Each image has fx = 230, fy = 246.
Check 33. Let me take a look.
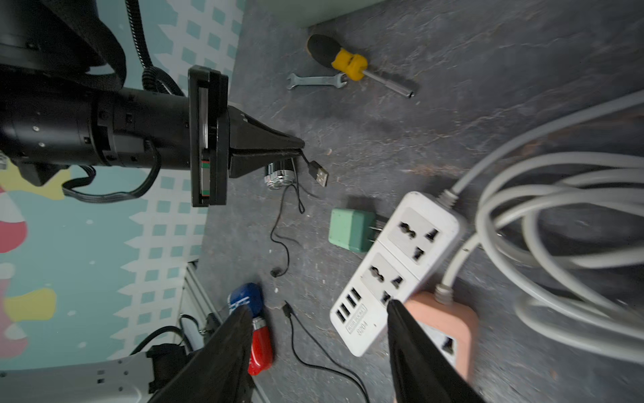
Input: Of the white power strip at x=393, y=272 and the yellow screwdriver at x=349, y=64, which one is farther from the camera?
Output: yellow screwdriver
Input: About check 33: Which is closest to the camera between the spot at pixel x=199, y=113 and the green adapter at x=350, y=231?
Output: spot at pixel x=199, y=113
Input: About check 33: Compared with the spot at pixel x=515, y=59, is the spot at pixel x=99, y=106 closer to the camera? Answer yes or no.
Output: Yes
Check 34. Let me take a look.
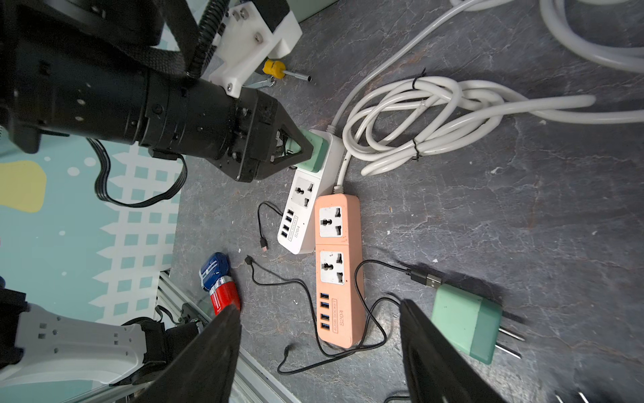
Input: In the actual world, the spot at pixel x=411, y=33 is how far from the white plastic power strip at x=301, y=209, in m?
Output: 0.241
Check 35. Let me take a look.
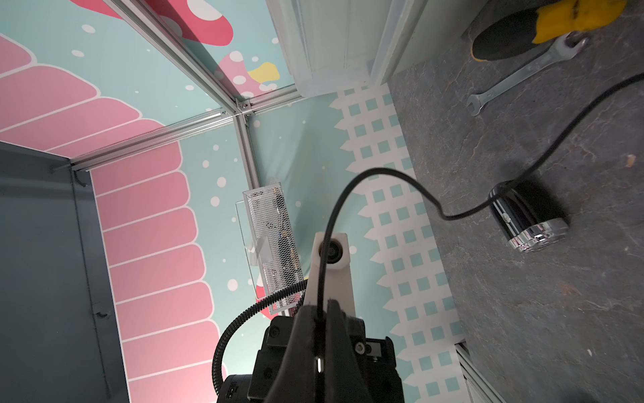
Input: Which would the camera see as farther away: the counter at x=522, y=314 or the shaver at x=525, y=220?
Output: counter
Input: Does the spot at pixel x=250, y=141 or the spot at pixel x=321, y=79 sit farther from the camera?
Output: spot at pixel x=250, y=141
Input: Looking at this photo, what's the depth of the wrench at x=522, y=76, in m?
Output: 0.217
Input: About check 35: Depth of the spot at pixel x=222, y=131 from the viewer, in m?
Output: 0.685
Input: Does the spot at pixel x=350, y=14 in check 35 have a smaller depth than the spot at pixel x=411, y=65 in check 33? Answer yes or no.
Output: Yes
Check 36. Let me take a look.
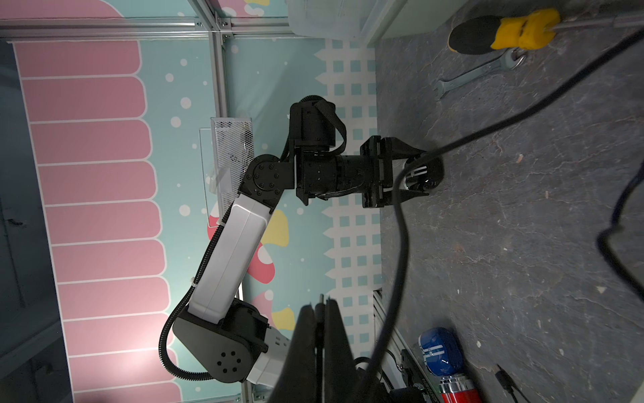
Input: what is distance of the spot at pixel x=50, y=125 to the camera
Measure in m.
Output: 0.610
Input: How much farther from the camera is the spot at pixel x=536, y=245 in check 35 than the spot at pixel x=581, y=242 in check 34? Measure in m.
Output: 0.057
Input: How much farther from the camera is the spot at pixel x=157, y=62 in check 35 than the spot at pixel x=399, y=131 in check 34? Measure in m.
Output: 0.207
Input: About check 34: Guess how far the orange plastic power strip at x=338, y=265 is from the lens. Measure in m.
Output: 0.261
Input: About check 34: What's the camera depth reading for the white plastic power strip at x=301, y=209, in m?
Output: 0.306
